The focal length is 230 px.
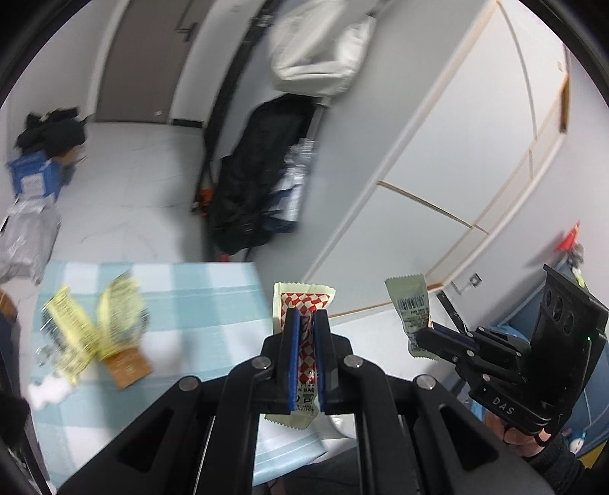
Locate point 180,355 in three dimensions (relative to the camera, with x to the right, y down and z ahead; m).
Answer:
(-0.171, 0.134, 0.274)

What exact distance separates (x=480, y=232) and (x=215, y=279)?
1.332 metres

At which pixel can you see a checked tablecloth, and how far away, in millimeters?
[183, 297], 334 millimeters

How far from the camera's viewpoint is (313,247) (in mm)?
493

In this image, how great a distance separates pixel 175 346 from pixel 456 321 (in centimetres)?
185.7

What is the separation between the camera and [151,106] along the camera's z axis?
142.2 centimetres

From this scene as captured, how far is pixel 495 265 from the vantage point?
4.023 feet

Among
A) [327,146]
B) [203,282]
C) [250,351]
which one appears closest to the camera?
[250,351]

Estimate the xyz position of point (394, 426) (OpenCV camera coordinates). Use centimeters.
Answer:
(2.3, 4.2, 4.4)

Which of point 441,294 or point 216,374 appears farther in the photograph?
point 441,294

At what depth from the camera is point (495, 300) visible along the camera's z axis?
1215mm

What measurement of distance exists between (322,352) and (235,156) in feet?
1.577

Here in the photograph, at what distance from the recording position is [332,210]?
44.5 centimetres

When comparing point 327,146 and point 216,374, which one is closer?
point 216,374

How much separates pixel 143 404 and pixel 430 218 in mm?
726

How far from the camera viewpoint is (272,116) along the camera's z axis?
411mm

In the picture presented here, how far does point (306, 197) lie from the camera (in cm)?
50.3

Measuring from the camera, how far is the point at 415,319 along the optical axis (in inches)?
6.51
